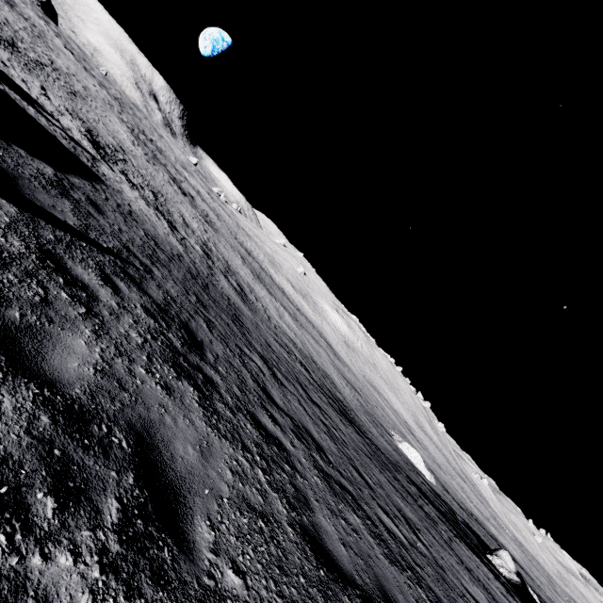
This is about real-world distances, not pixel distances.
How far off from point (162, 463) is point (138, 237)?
9.55 meters

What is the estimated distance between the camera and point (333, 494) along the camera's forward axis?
5.75 m

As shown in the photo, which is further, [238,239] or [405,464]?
[238,239]

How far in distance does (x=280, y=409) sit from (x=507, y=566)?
22130 mm

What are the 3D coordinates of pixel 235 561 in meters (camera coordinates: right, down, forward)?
(-0.56, 2.18, 2.54)

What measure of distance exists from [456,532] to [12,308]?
70.4 ft

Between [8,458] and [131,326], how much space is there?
289 cm

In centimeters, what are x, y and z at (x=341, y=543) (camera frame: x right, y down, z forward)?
(58, 352, 439)

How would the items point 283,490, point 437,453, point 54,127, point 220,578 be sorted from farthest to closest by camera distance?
1. point 437,453
2. point 54,127
3. point 283,490
4. point 220,578

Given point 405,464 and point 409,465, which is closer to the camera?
point 405,464

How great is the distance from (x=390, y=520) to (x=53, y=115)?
951 inches

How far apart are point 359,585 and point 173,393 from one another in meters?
3.41

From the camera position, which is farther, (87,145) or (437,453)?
(437,453)

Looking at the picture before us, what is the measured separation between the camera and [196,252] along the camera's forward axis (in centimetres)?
2080

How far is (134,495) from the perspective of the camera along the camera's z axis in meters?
2.28

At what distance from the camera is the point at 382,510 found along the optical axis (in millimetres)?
7781

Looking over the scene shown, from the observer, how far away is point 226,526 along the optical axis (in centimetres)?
278

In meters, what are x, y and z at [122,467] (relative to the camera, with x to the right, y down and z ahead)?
(-1.42, 1.32, 2.38)

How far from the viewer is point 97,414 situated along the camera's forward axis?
8.60 feet

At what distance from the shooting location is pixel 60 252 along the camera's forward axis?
4.59 meters

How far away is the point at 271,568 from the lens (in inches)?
111

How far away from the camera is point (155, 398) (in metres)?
3.52

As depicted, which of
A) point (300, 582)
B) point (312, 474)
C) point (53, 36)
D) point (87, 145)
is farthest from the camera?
point (53, 36)
